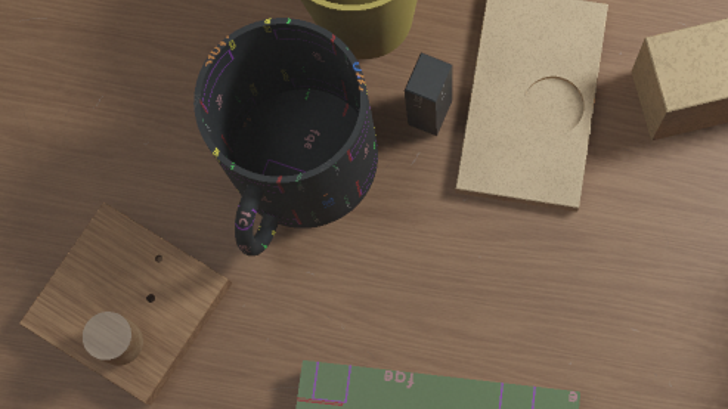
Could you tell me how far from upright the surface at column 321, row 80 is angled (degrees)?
0 degrees

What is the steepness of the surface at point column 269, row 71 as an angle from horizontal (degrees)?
90 degrees

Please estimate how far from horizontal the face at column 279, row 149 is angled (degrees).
0 degrees

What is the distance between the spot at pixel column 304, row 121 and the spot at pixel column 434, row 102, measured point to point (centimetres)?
10.0 cm

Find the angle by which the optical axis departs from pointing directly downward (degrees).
15 degrees

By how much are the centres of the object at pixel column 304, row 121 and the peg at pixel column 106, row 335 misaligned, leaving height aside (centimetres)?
15.4 cm

